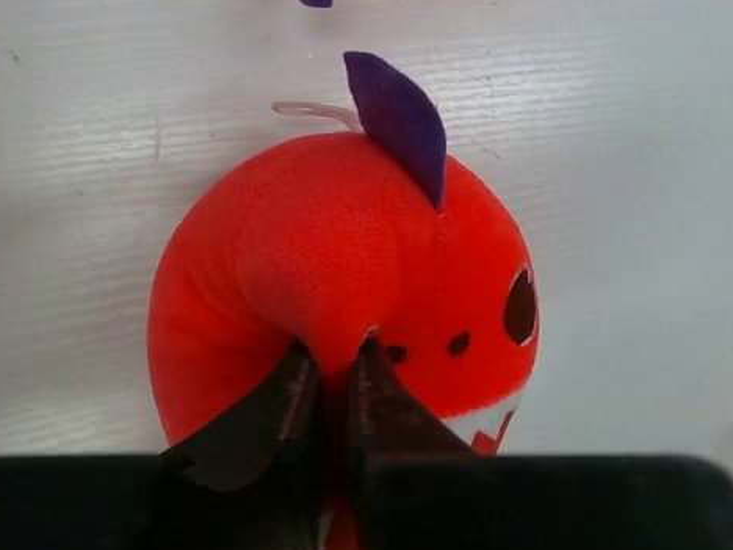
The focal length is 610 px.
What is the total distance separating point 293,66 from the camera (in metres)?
0.204

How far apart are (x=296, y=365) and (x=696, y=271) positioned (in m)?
0.196

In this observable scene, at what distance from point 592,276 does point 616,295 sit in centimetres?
1.3

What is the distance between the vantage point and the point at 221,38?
19.8cm

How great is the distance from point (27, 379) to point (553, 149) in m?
0.201

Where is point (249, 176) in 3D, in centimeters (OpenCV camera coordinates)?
(-2.7, -2.3, 14.4)

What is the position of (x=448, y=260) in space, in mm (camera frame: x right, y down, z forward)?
(20, -3, 152)

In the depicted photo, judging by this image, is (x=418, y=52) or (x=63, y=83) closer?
(x=63, y=83)

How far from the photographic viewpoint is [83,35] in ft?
0.623

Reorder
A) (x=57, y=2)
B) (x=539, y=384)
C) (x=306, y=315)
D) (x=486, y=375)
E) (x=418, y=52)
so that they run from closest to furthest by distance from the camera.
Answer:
(x=306, y=315)
(x=486, y=375)
(x=57, y=2)
(x=418, y=52)
(x=539, y=384)

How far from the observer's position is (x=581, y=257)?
23.6 cm

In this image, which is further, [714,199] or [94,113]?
[714,199]

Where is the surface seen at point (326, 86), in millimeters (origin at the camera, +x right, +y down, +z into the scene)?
(-14, -63, 207)

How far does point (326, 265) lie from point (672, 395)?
19.1cm

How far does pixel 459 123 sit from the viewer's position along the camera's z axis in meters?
0.219

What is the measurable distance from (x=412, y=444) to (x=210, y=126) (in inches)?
5.93

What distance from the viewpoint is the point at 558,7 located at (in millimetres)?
220

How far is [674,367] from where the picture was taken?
25.2 cm

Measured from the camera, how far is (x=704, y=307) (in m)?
0.251

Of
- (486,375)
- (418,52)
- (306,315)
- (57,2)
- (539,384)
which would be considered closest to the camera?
(306,315)

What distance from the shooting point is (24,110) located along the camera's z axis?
0.621 ft

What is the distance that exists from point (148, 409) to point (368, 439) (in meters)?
0.150

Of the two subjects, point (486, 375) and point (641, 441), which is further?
point (641, 441)
